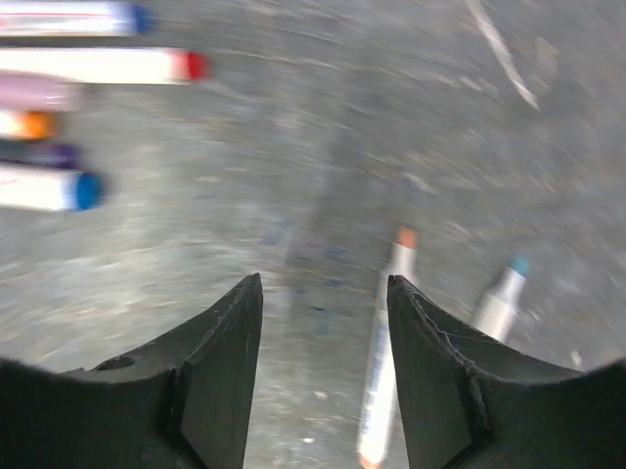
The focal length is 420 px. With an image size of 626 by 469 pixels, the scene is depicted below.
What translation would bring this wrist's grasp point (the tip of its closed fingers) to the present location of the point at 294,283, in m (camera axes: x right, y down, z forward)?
(-0.012, 0.004, 0.035)

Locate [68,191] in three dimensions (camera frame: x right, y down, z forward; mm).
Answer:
(-92, -16, 162)

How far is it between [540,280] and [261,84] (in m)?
0.149

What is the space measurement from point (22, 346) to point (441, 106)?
0.205m

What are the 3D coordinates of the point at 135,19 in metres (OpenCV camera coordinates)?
(-0.065, -0.080, 0.158)

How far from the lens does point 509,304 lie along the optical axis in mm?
183

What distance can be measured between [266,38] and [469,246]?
0.121 meters

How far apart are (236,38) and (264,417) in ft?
0.537

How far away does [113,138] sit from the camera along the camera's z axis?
170mm

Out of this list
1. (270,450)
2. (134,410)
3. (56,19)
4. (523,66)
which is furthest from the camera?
(270,450)

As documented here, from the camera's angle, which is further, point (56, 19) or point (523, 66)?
point (523, 66)

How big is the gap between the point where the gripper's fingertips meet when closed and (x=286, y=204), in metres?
0.044

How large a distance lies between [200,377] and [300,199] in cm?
10.9

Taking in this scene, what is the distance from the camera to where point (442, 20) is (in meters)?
0.166

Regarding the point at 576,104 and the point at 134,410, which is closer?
the point at 134,410

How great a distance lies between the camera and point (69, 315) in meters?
0.183

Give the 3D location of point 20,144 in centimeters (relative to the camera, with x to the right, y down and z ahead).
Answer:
(-11.3, -3.5, 16.7)

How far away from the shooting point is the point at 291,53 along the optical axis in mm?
167

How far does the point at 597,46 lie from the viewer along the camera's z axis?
0.170m

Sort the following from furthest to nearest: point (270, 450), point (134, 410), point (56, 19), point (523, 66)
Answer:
point (270, 450) → point (523, 66) → point (56, 19) → point (134, 410)

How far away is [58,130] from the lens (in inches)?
6.64

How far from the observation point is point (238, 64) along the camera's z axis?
0.167 meters

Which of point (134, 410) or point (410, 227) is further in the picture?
point (410, 227)

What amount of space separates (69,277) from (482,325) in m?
0.178

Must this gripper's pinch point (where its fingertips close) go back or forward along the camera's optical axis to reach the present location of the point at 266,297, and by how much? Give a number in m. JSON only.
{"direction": "forward", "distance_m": 0.035}

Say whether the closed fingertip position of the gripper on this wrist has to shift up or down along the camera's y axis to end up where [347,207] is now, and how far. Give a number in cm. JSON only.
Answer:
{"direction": "up", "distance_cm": 2.9}

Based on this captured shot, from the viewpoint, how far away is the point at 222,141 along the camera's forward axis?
0.172 metres
